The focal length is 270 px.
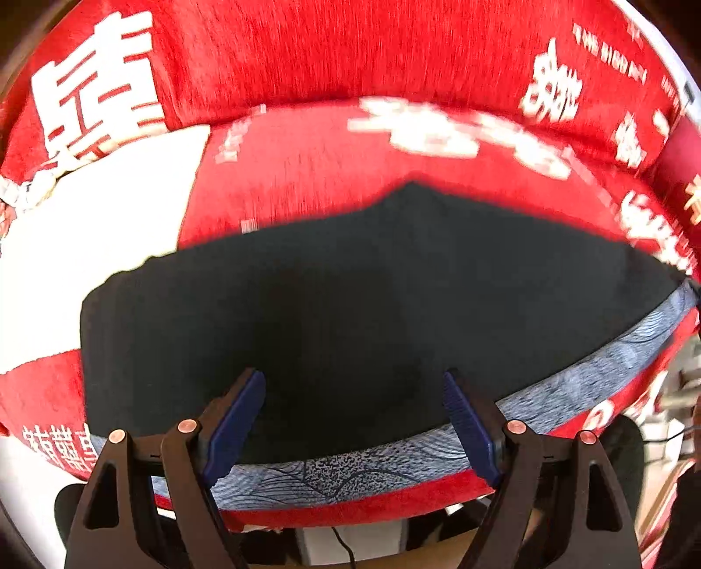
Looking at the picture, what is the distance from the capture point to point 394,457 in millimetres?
128

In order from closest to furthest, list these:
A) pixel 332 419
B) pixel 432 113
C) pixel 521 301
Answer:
1. pixel 332 419
2. pixel 521 301
3. pixel 432 113

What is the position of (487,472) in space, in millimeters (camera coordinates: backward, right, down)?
(-60, 40, 52)

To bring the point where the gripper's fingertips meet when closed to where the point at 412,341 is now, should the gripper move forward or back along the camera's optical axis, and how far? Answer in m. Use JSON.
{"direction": "forward", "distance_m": 0.023}

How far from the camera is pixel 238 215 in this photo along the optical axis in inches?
8.44

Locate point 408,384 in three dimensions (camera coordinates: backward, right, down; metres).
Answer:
(-0.143, 0.031, 0.049)

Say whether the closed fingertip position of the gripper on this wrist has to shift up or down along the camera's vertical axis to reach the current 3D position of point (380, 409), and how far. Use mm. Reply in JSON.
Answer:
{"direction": "down", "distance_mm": 26}

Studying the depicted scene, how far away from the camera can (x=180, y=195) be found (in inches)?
9.36

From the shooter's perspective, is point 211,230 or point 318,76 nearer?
point 211,230

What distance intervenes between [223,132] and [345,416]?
405mm

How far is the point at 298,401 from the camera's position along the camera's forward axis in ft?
0.449

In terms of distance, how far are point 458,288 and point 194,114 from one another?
44.7 cm

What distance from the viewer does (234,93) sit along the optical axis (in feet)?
0.951

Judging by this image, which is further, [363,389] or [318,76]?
[318,76]

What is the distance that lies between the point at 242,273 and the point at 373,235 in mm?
90

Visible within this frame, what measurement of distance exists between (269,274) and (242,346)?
0.048 m

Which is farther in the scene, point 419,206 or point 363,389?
point 419,206

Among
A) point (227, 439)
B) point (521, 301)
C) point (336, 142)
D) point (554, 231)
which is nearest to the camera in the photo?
point (227, 439)

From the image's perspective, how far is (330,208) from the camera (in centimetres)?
21.7

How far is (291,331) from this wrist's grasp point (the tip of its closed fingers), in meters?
0.044

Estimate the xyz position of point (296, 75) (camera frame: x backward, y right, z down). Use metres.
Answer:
(-0.284, -0.081, -0.319)

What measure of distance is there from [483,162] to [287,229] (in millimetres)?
250

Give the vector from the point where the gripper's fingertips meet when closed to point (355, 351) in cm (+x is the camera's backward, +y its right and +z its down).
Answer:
(-1.9, 0.2, -0.4)

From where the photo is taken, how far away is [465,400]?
85 millimetres

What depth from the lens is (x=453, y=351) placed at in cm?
15.1

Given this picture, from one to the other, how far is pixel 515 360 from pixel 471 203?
0.123 metres

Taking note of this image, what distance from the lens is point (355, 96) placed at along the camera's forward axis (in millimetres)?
338
